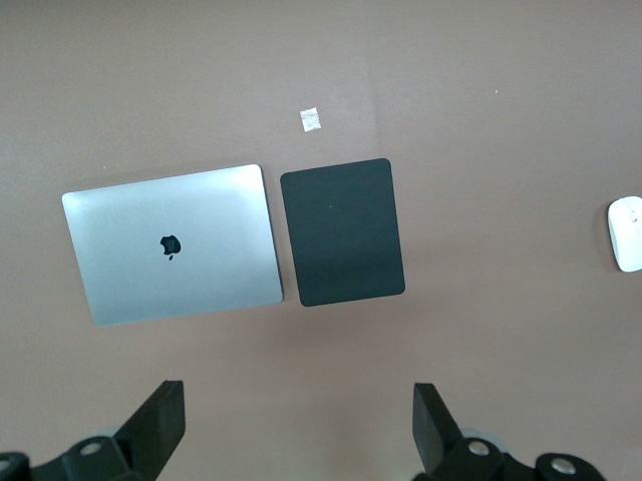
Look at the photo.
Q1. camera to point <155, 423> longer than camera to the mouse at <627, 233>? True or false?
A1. false

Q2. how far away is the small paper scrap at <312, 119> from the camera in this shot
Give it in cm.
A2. 56.1

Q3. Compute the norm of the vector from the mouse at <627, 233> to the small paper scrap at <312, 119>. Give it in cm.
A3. 49.4

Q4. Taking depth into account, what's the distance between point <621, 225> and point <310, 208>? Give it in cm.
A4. 46.0

